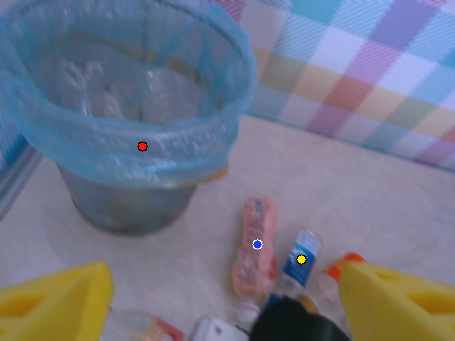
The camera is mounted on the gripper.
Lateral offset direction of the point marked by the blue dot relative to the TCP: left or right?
Right
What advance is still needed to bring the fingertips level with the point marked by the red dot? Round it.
6 in
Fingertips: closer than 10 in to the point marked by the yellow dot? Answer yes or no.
No
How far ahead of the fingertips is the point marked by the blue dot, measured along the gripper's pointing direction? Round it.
11 in
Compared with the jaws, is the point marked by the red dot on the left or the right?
Left
